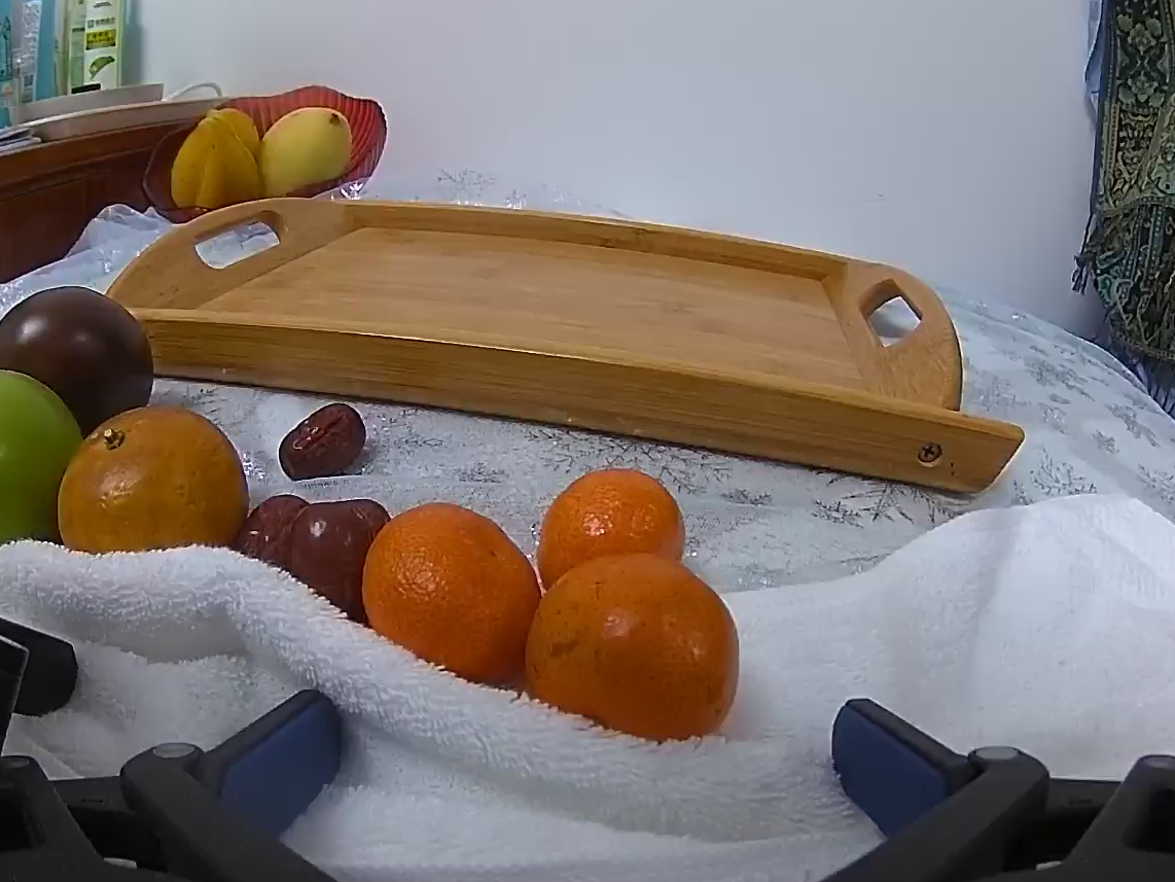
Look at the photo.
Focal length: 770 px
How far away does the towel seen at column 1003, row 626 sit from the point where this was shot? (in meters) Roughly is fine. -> 0.17 meters
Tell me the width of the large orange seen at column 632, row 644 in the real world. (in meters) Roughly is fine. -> 0.04 meters
